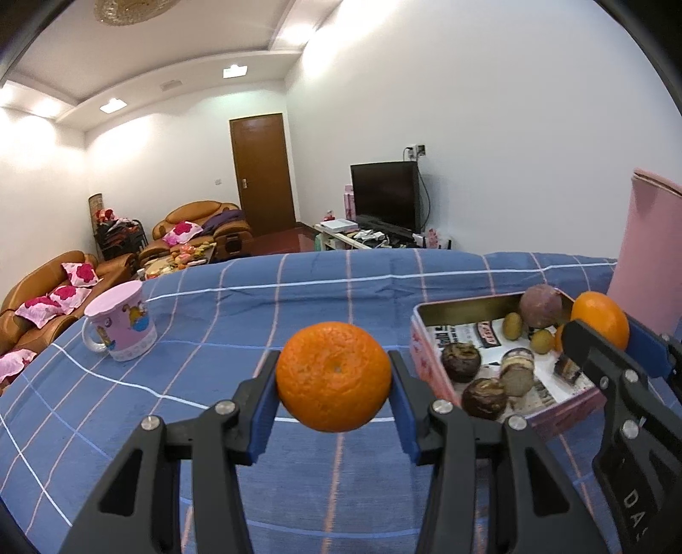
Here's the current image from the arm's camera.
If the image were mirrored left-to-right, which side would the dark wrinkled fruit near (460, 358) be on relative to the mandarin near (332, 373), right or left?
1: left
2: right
1: left
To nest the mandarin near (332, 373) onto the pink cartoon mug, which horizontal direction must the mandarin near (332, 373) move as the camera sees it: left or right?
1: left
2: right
1: left
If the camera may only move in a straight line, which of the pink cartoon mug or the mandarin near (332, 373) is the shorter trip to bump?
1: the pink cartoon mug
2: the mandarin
2: the mandarin
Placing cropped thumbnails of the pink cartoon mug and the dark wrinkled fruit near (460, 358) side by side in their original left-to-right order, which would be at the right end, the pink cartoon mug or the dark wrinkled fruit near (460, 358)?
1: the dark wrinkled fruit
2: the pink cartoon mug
1: the dark wrinkled fruit
